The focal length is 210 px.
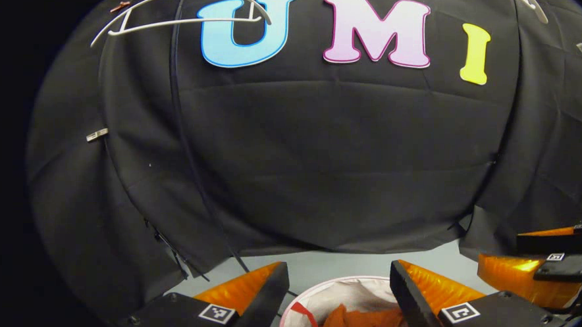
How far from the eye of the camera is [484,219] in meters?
0.519

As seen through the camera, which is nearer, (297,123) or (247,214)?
(297,123)

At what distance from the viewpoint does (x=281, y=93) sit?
1.826 feet

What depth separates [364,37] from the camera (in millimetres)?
458

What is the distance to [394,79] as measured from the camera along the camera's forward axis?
19.05 inches

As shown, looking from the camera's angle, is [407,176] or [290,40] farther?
[407,176]

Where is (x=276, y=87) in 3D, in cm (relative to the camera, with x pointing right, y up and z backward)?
(-4.7, 23.6, -55.0)

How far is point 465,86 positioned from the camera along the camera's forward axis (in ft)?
1.520

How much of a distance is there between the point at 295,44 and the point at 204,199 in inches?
20.79

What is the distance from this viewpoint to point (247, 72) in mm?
538

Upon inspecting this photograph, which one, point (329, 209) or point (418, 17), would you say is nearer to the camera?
point (418, 17)

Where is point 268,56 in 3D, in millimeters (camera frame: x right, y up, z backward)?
(-77, 330, -512)

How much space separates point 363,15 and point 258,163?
60.5 centimetres

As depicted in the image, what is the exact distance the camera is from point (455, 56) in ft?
1.418

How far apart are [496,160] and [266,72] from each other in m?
0.959

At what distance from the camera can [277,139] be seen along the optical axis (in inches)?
24.51

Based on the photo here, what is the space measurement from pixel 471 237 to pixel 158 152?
131.4 centimetres
